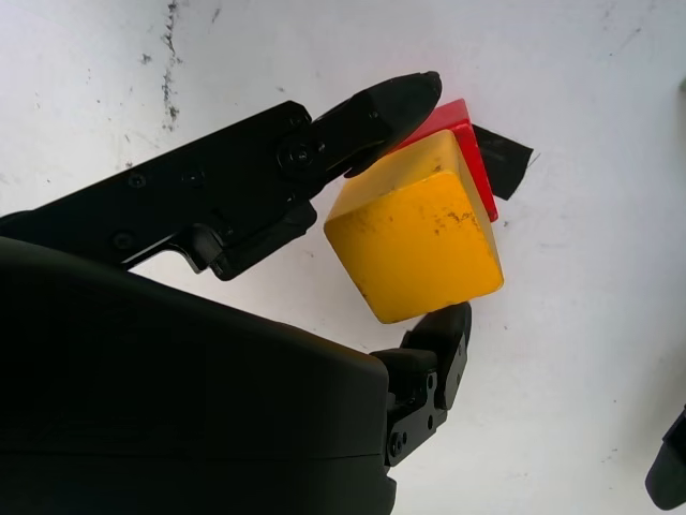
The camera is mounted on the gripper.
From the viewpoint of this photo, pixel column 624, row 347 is 0.258m away.
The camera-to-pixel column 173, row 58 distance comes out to 0.215m.
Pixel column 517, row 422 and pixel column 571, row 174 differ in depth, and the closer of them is pixel column 571, row 174.
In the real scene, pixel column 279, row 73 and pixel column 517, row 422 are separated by 0.284m, point to point.
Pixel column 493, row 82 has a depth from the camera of 0.195m.
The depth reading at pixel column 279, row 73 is 0.211m.
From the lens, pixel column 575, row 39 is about 0.181m away.
